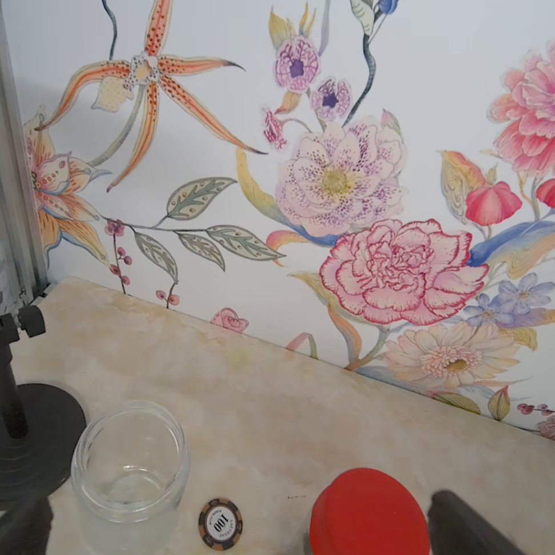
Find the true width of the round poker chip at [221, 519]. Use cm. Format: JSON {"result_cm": 3.9}
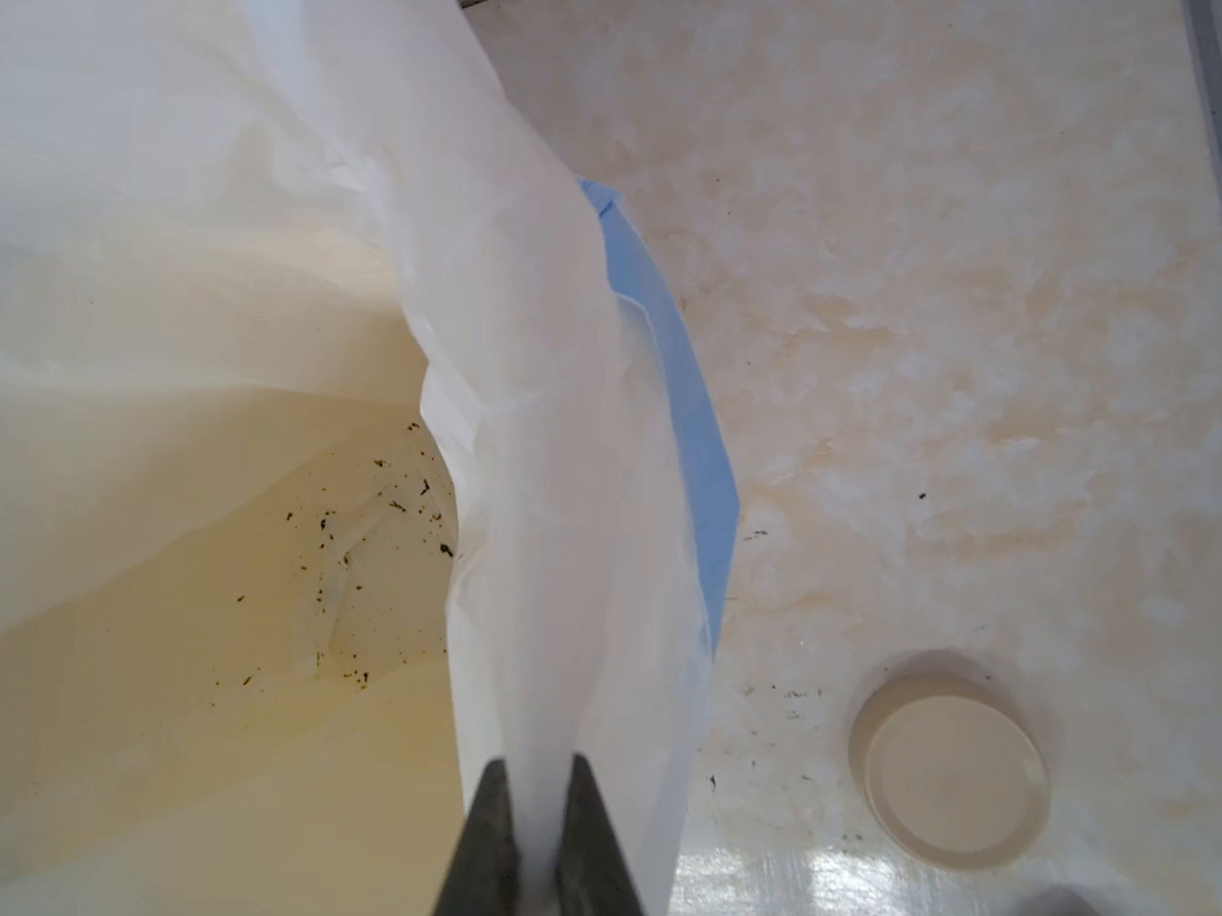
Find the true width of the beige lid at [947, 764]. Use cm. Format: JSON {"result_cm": 8.0}
